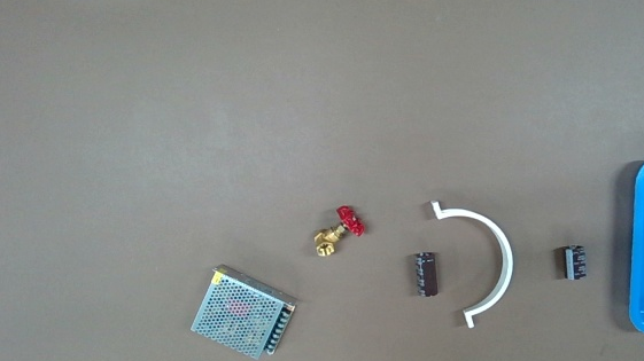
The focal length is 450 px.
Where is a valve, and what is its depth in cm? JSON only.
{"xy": [327, 236], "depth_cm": 64.4}
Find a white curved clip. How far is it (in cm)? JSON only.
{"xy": [506, 273], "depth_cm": 66.1}
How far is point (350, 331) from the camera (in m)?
0.691
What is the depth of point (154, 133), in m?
0.654
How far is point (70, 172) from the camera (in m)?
0.660
